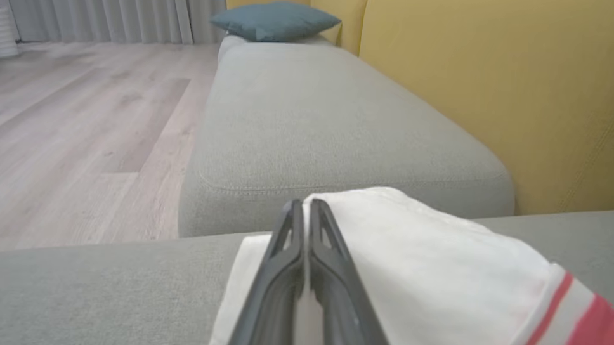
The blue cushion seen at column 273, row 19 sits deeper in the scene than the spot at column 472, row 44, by 0.724 metres.
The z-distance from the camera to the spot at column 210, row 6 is 3.150 metres.
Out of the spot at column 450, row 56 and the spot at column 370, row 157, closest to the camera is the spot at column 370, row 157.
